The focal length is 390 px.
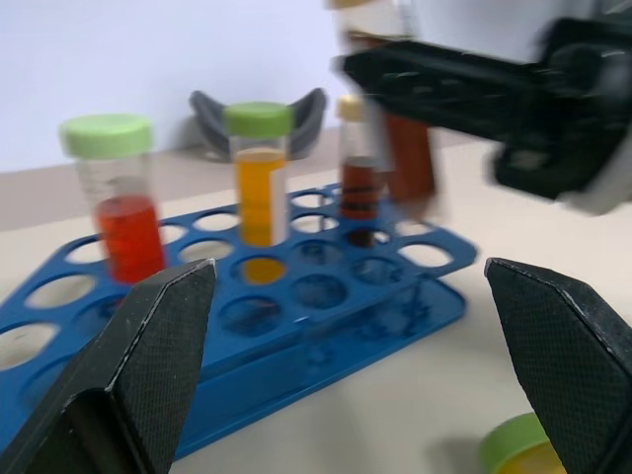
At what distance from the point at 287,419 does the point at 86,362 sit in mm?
143

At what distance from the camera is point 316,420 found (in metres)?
0.182

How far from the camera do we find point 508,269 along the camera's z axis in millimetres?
91

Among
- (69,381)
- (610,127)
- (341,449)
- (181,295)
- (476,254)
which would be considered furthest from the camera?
(476,254)

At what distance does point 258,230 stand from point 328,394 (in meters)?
0.098

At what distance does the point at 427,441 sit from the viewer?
0.169 m

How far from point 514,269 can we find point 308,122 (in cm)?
49.2

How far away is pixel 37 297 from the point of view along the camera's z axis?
0.203m

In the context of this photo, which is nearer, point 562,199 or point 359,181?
point 562,199

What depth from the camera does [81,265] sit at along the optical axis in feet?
0.693

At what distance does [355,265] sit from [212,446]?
0.113 meters

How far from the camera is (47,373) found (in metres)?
0.149

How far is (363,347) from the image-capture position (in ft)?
0.713

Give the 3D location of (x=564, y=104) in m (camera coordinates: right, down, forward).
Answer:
(0.078, -0.042, 0.123)

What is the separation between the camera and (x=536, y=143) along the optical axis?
133 millimetres

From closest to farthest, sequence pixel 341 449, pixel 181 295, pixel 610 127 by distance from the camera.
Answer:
pixel 181 295 → pixel 610 127 → pixel 341 449

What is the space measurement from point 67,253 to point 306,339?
14.9 cm

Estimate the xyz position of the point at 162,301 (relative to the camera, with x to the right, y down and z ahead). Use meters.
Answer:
(-0.028, 0.012, 0.070)

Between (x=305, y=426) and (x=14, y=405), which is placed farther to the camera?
(x=305, y=426)

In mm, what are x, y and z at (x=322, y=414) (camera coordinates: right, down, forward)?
(2, 84, 184)

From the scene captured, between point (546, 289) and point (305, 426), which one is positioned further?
point (305, 426)

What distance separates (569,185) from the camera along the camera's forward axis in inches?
5.40
